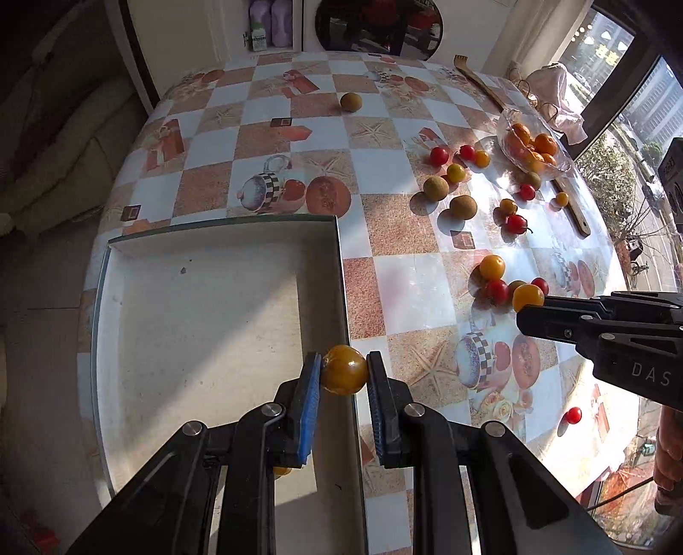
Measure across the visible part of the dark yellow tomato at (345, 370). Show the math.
Real span ≈ 2.3 cm
Edge pixels: (341, 395), (350, 346)
Span in pixels = √((350 − 341)² + (395 − 346)²) = 50 px
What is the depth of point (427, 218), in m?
0.24
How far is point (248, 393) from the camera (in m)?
0.17
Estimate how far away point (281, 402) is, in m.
0.08
